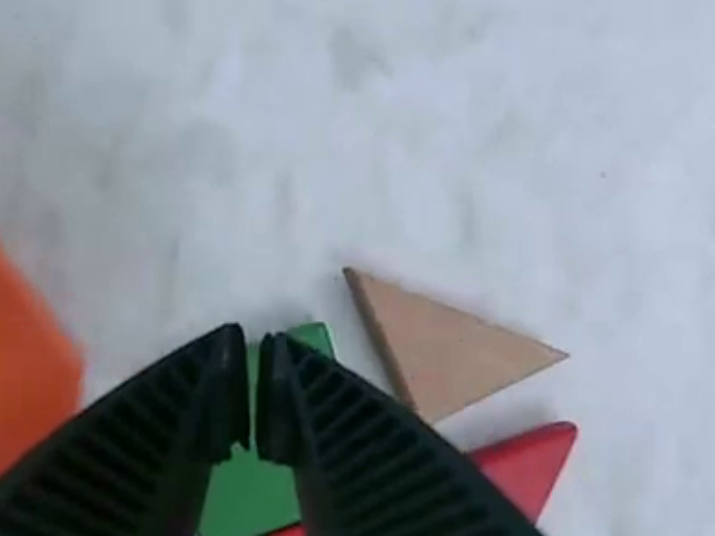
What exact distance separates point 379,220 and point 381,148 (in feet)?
0.05

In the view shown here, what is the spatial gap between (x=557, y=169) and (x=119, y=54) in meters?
0.09

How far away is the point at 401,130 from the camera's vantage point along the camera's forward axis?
168 mm

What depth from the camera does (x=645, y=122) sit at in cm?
17.4

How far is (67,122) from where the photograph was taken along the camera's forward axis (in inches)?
6.24

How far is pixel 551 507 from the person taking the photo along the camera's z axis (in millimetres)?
172

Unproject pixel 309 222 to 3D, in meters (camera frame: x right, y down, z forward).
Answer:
(-0.010, -0.009, 0.165)

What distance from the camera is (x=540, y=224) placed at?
0.17 metres

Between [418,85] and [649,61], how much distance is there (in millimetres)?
48

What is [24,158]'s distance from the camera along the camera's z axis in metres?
0.16

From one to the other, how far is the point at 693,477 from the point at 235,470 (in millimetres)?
93

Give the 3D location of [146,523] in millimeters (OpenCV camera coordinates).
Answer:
(-23, 28, 90)

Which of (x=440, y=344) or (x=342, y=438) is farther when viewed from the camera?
(x=440, y=344)

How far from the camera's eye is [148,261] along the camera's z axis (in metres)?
0.16

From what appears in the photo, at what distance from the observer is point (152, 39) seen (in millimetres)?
161

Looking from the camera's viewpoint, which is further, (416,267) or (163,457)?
(416,267)

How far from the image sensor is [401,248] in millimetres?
167

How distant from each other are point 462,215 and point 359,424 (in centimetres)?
7.0

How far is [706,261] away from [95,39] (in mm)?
131

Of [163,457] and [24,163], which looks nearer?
[163,457]

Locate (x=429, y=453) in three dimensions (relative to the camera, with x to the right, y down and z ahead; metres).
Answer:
(0.009, 0.023, 0.104)
